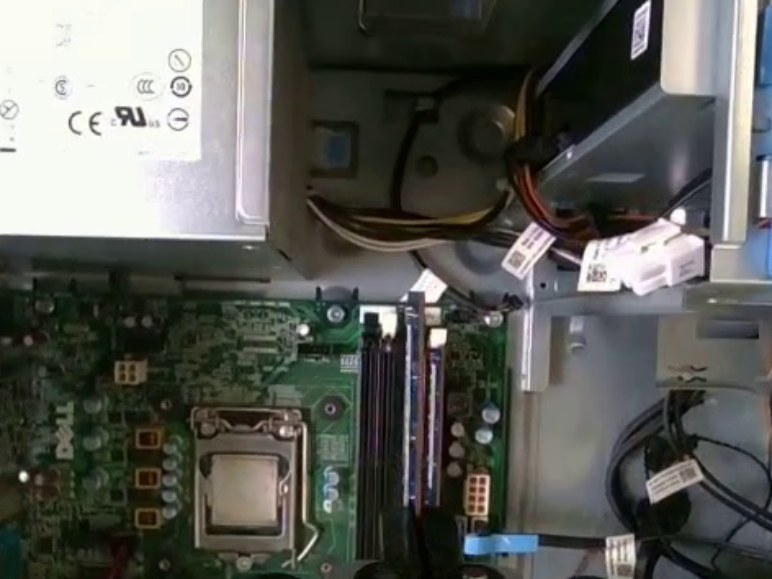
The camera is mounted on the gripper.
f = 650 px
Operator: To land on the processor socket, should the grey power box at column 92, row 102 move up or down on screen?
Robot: Down
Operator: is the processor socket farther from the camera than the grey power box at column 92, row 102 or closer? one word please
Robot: Farther
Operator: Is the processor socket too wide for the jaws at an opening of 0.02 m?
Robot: Yes
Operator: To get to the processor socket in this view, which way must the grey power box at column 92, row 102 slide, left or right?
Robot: Right
